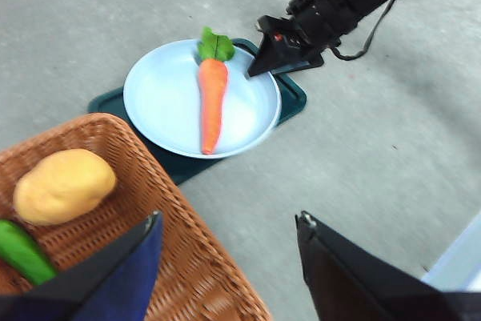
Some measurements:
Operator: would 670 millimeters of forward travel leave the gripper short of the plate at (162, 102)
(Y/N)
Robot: N
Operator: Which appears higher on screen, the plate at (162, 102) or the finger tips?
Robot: the plate at (162, 102)
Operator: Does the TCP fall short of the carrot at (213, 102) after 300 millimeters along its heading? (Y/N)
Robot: Y
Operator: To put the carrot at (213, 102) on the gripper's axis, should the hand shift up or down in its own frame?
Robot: down
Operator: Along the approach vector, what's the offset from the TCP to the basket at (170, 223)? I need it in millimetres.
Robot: 209 millimeters
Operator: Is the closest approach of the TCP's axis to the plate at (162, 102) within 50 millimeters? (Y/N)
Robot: N
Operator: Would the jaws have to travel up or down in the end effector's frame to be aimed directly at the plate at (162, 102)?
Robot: down
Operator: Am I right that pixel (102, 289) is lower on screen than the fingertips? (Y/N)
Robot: Y
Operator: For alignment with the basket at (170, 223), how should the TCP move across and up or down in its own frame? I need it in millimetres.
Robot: left: 62 millimeters / down: 124 millimeters
